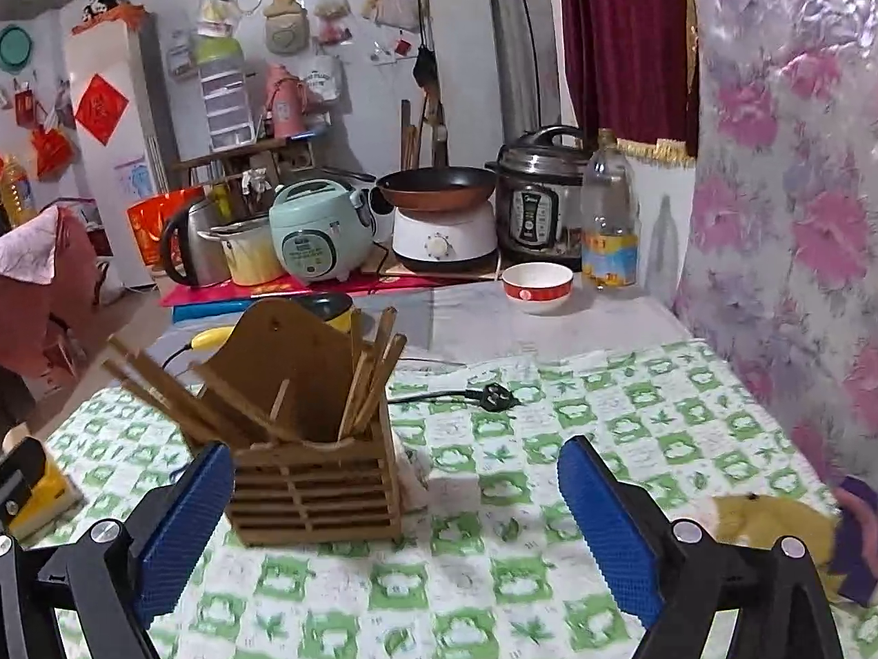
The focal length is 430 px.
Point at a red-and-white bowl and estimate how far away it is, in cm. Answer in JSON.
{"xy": [536, 286], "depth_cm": 64.8}
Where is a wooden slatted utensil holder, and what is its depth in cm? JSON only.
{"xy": [314, 485], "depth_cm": 28.8}
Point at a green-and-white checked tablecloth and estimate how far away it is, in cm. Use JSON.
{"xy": [465, 609], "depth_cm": 24.6}
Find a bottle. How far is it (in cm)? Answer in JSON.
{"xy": [607, 216], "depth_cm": 64.2}
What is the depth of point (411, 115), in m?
2.146
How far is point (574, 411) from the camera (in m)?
0.425
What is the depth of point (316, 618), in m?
0.253
